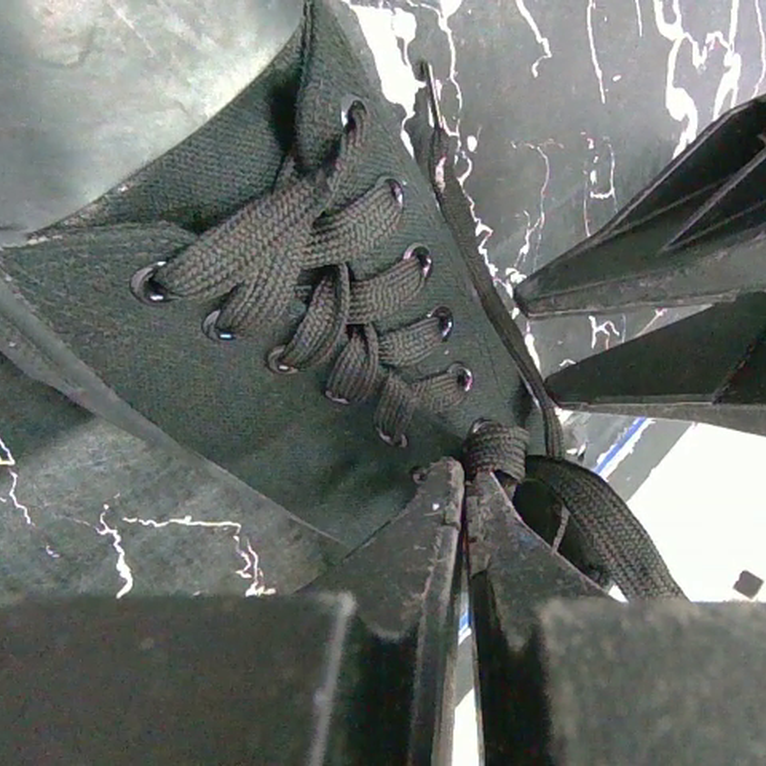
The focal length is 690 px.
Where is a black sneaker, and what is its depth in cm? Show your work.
Pixel: (252, 304)
Opposite edges: (16, 363), (361, 69)
Size in the image = √((361 − 16)² + (363 − 69)²) = 453 px
Physical size ≈ 8.4 cm
Depth = focal length × physical size / size in the image = 690 × 8.4 / 453 = 12.8 cm
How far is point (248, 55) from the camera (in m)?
0.11
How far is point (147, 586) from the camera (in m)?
0.19
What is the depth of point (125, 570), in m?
0.18
